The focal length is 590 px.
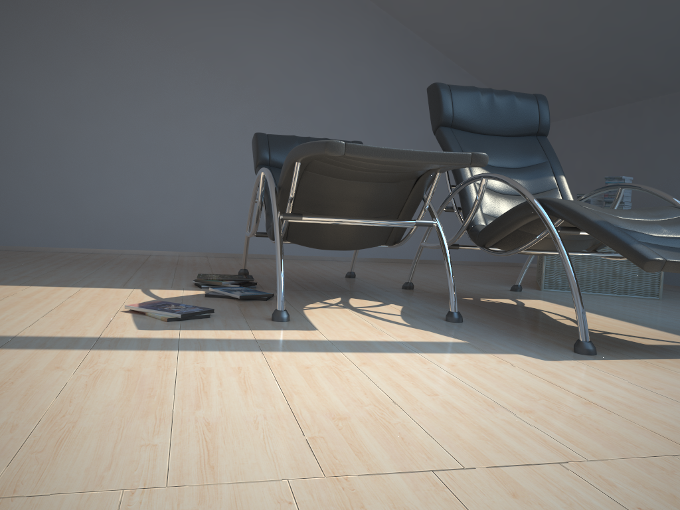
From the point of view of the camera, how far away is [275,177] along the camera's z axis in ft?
11.7

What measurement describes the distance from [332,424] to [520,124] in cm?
278

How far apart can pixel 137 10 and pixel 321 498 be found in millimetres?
5267

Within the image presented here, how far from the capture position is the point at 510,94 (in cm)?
353

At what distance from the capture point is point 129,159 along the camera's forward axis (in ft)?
17.2

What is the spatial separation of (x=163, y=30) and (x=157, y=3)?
24 centimetres

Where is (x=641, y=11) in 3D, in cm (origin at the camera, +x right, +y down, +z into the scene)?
(199, -160, 388)

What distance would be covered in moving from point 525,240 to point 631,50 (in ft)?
7.94

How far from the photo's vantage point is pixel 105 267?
13.3 feet

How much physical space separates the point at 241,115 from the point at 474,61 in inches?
90.6

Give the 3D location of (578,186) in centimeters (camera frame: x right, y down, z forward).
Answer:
(226, -64, 557)

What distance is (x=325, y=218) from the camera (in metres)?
2.63

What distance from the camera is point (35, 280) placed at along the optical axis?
3.22 m

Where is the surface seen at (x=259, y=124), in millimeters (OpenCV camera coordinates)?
(-755, -1220, 5507)

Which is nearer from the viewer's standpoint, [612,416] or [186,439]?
[186,439]

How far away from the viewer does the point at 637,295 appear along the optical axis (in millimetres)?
3831

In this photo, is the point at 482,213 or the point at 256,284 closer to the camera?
the point at 482,213

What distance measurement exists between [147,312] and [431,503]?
1700 mm

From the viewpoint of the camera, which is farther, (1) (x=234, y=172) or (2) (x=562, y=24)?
(1) (x=234, y=172)

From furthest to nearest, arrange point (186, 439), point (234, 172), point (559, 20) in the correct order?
point (234, 172) → point (559, 20) → point (186, 439)

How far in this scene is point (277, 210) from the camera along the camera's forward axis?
8.48ft

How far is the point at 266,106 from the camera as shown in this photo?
551 centimetres

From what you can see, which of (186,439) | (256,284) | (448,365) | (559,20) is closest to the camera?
(186,439)
